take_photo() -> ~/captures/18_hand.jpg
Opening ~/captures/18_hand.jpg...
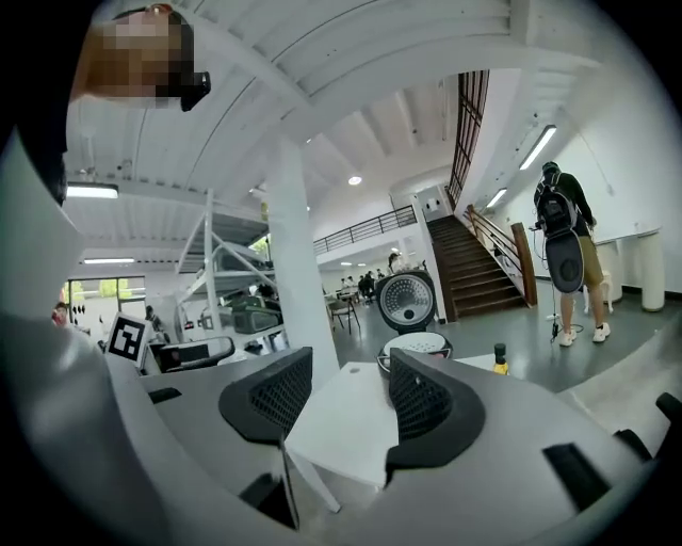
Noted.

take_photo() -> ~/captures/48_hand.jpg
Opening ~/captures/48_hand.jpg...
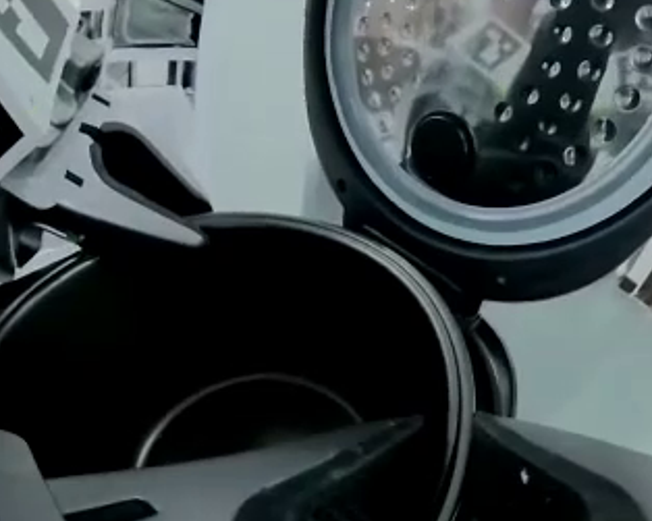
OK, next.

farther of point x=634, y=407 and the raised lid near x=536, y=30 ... point x=634, y=407
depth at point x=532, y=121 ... 12 cm
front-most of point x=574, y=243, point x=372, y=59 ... point x=574, y=243
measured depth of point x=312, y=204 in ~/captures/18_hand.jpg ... 720 cm
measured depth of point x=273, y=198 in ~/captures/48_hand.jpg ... 88 cm
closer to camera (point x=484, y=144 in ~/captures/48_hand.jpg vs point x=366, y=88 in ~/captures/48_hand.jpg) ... point x=484, y=144 in ~/captures/48_hand.jpg
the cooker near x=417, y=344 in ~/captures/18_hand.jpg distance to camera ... 61 cm
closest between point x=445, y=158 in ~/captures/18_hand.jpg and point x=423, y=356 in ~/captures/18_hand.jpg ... point x=423, y=356 in ~/captures/18_hand.jpg
